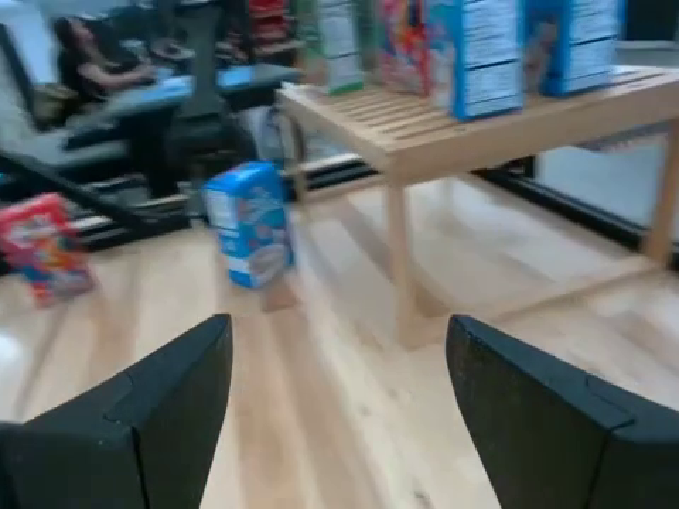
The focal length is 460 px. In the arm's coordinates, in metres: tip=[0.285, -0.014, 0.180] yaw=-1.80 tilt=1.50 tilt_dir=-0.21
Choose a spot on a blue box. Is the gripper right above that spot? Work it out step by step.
Blue box: at (242, 192)
Spot straight below the gripper: below the image
Offset right in the image: about -0.081 m
Offset up in the image: about 0.362 m
Image right, in the arm's axes = (cos(yaw), sin(yaw)) = (cos(-1.80), sin(-1.80)) = (-0.227, -0.974)
Image up, in the arm's axes = (-sin(yaw), cos(yaw)) = (0.974, -0.227)
Move = offset right * image right + offset up * image up = -0.081 * (-0.227, -0.974) + 0.362 * (0.974, -0.227) = (0.371, -0.003) m
Goal = tip + move = (0.285, -0.014) + (0.371, -0.003) = (0.656, -0.017) m
Distance to move = sqrt(0.371^2 + (-0.003)^2) = 0.371 m
Lined up (within 0.02 m)? 0.371 >= 0.02, so no
